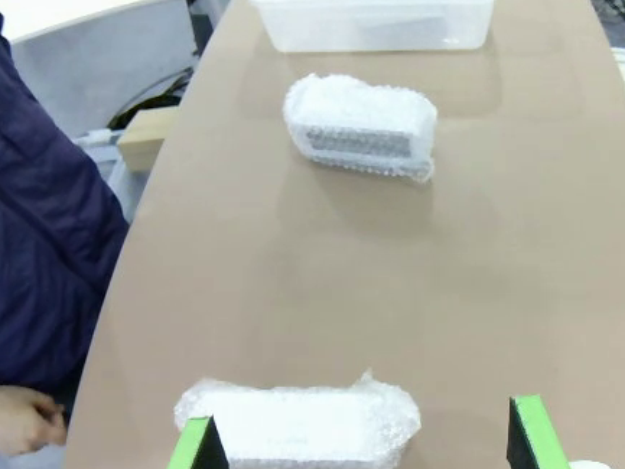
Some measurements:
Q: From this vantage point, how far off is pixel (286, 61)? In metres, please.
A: Maybe 0.705 m.
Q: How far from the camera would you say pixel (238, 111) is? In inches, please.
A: It's about 26.0 in away.
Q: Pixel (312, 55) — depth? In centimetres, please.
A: Close to 70.3 cm.
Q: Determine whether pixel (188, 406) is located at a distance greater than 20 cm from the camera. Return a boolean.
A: true
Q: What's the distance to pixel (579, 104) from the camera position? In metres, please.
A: The depth is 0.577 m.
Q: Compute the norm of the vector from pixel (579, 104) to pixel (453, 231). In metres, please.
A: About 0.258 m apart.
